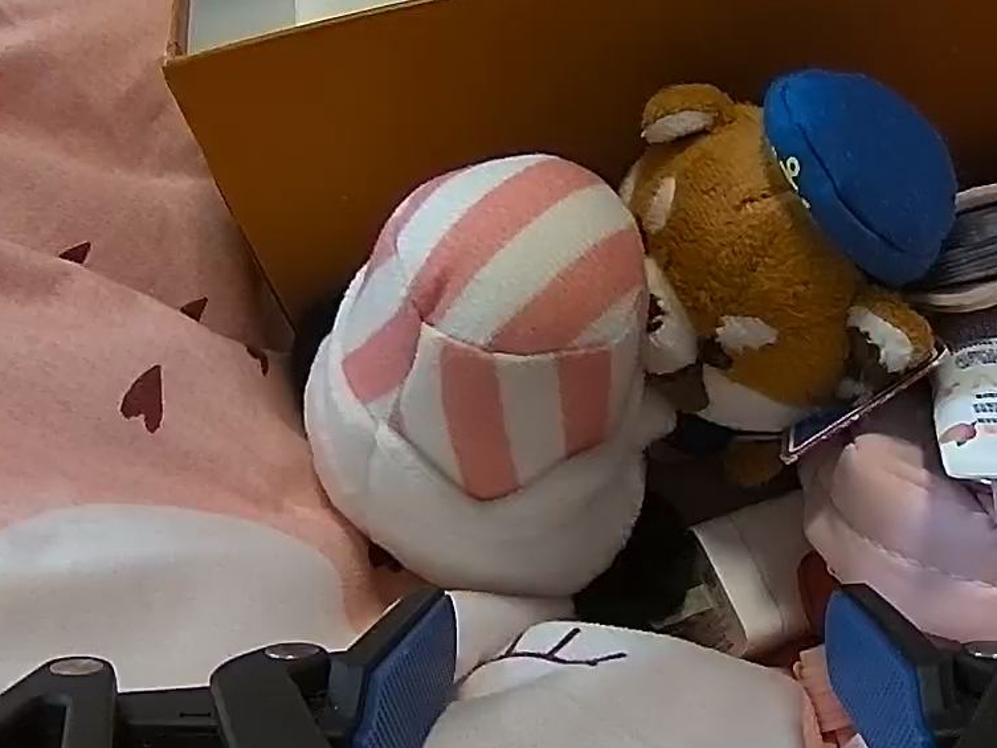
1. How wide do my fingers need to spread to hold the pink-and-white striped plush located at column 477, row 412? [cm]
6.8 cm.
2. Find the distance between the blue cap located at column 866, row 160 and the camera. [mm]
180 mm.
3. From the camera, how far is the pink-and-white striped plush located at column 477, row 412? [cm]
17.2 cm.
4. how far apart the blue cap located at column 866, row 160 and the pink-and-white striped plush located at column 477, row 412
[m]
0.085 m.
